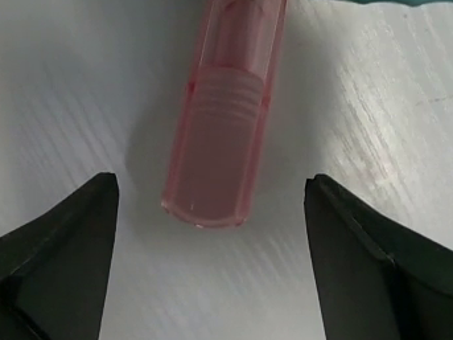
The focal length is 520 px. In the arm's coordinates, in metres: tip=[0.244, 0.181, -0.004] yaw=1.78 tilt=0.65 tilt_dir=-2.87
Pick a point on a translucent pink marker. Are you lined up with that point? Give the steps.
Translucent pink marker: at (208, 193)
Where the gripper would land, going straight down: (210, 184)
Error right in the picture ≈ -0.001 m
Error up in the picture ≈ -0.003 m
Picture right, in the arm's axes = (cos(yaw), sin(yaw)) = (cos(1.78), sin(1.78)) = (-0.208, 0.978)
Picture up, in the arm's axes = (-sin(yaw), cos(yaw)) = (-0.978, -0.208)
Move = error right × picture right + error up × picture up = -0.001 × (-0.208, 0.978) + (-0.003) × (-0.978, -0.208) = (0.003, 0.000) m
Goal = tip + move = (0.244, 0.181) + (0.003, 0.000) = (0.247, 0.181) m
Length of the move = √(0.003² + 0.000²) = 0.003 m
Lined up (within 0.02 m)? 0.003 < 0.02, so yes
